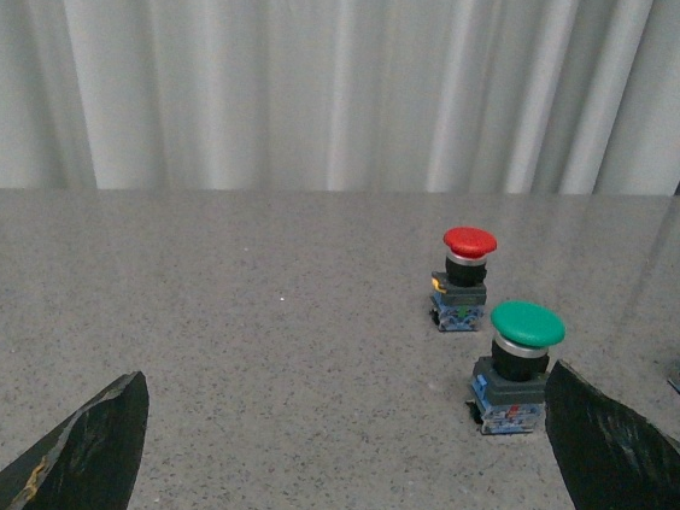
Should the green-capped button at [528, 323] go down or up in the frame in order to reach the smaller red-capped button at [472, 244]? Up.
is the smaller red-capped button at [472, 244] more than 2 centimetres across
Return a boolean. True
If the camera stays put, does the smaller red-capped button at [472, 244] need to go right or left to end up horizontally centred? Left.
